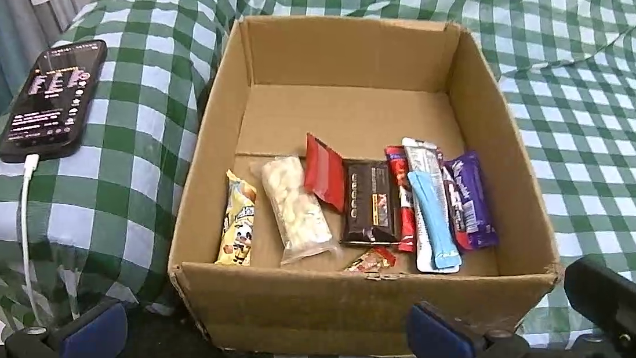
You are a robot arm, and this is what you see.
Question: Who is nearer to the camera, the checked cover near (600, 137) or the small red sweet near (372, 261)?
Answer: small red sweet

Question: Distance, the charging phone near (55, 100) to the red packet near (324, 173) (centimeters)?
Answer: 26.6

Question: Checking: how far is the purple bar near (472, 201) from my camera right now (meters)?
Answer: 0.399

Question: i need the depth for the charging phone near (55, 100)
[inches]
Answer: 13.8

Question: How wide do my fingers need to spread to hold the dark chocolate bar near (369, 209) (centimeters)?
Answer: 5.3

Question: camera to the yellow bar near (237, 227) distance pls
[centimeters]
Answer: 39.5

